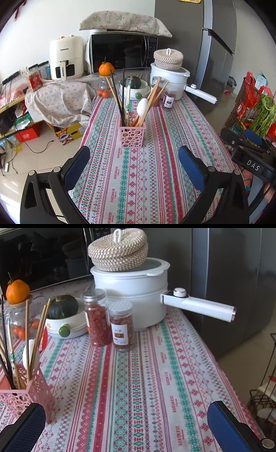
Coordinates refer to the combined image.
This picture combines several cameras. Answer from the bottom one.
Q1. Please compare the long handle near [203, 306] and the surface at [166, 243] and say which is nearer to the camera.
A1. the long handle near [203, 306]

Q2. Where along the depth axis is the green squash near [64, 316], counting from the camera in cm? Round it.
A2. 52 centimetres

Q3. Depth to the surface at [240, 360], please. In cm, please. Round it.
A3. 89 centimetres

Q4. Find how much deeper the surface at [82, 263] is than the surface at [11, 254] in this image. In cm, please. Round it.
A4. 17 centimetres

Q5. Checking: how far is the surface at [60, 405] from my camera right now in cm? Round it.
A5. 35 centimetres

